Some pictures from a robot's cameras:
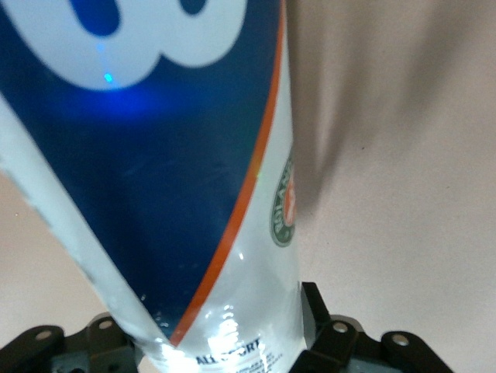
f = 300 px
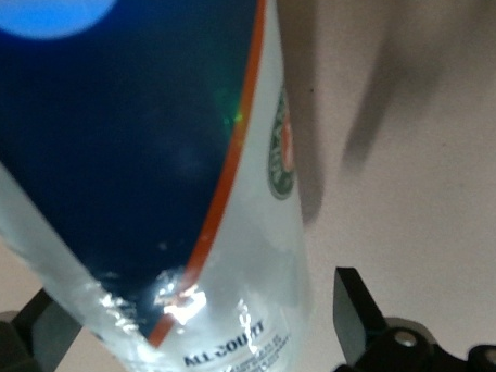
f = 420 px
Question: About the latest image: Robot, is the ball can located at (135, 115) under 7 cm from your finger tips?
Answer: No

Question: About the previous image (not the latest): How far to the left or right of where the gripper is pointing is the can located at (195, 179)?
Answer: 0.3 cm to the left

